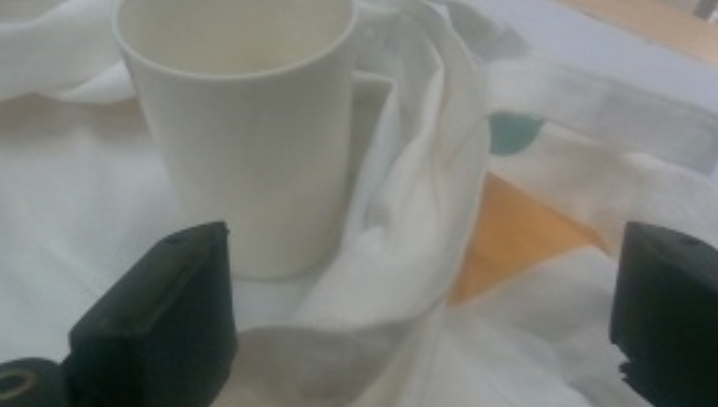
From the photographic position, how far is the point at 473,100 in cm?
19.6

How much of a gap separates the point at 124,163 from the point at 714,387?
9.55 inches

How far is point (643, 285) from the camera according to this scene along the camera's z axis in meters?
0.088

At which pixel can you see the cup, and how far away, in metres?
(246,97), 0.153 metres

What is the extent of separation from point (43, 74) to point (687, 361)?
0.852 feet

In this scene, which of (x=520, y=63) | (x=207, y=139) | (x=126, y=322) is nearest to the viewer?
(x=126, y=322)

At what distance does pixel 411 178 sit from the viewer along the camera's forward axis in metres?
0.197

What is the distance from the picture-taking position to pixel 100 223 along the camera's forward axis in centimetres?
23.4

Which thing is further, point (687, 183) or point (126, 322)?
point (687, 183)

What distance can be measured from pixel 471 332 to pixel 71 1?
0.211 m

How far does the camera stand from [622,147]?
0.700 feet

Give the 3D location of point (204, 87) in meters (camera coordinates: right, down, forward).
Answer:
(-0.040, -0.030, 0.150)

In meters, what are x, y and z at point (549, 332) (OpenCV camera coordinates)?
(0.064, 0.043, 0.188)

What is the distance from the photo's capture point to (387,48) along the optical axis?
23.6 cm

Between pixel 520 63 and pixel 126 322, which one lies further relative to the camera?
pixel 520 63

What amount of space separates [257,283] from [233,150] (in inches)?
2.61

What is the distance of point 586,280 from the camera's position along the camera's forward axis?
0.190m

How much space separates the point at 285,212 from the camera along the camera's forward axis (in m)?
0.195
